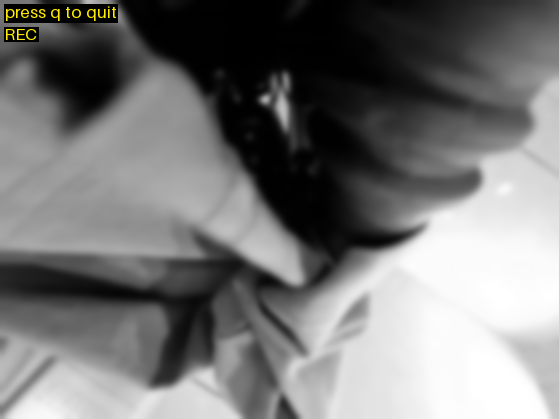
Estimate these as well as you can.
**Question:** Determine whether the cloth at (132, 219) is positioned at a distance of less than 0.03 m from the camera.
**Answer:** no

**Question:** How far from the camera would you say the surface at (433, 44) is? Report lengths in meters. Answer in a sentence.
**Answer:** The estimated depth of the surface at (433, 44) from the camera is 0.044 m.

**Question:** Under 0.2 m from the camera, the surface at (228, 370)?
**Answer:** yes

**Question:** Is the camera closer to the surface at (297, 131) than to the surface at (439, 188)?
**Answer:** no

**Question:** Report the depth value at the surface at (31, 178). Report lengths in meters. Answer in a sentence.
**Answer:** From the lens, the surface at (31, 178) is about 0.047 m away.

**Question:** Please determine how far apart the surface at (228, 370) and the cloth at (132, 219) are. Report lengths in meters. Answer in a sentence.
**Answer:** Measured point to point, the surface at (228, 370) and the cloth at (132, 219) are 0.054 m apart.

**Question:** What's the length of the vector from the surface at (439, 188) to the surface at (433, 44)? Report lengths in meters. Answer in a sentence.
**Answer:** Measured in 3D, the distance from the surface at (439, 188) to the surface at (433, 44) is 0.030 m.

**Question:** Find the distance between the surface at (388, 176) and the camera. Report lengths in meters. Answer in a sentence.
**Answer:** From where the picture was taken, the surface at (388, 176) is about 0.060 m away.

